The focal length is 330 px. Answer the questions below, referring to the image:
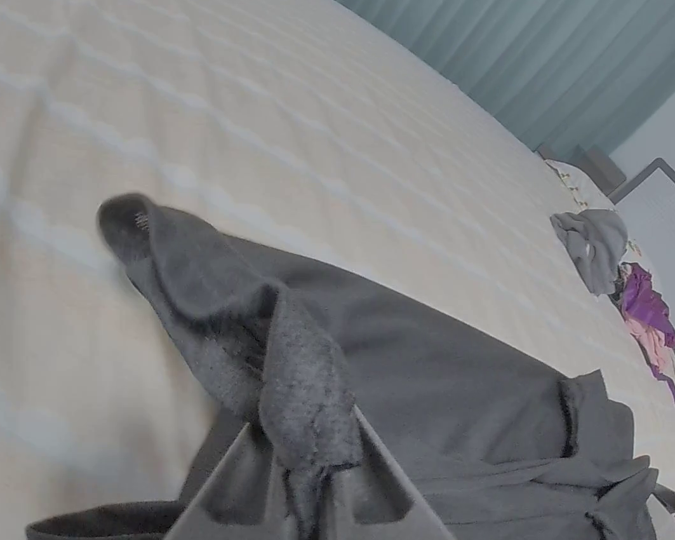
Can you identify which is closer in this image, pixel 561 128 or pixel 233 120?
pixel 233 120

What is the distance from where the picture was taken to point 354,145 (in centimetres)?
32.8

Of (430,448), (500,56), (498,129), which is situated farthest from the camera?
(500,56)

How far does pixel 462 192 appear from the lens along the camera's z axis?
16.79 inches

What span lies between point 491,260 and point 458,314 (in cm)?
13.2

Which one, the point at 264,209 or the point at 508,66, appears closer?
the point at 264,209

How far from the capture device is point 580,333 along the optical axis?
424 millimetres

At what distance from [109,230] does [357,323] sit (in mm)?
133

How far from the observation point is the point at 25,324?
97 millimetres

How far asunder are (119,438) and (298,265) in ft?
0.38

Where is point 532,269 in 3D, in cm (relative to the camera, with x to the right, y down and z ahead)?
(27.3, 0.5, 43.0)

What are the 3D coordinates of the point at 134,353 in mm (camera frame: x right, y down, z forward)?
(-82, 36, 120)

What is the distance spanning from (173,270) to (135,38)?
0.870 ft

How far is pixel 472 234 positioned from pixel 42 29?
480 millimetres

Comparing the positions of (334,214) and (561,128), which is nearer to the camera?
(334,214)

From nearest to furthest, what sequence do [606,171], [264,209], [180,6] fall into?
[264,209], [180,6], [606,171]

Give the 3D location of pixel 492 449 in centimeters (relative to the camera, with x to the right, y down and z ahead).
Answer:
(9.9, 11.6, 19.1)

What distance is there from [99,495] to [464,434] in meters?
0.19

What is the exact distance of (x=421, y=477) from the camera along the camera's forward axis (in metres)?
0.15

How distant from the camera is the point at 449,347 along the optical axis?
211 mm

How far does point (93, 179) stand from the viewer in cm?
14.5

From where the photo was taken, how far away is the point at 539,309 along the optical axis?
0.38 m

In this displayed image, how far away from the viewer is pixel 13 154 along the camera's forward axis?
118mm
